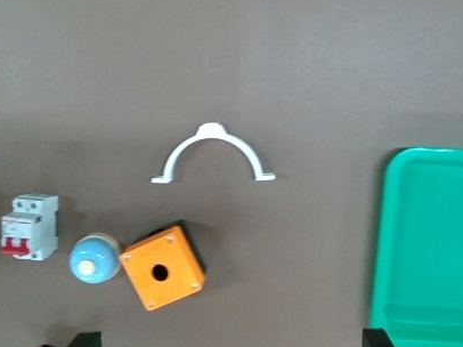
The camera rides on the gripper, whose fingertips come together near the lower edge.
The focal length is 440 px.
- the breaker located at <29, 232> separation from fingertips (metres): 0.440
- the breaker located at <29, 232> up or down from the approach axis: down
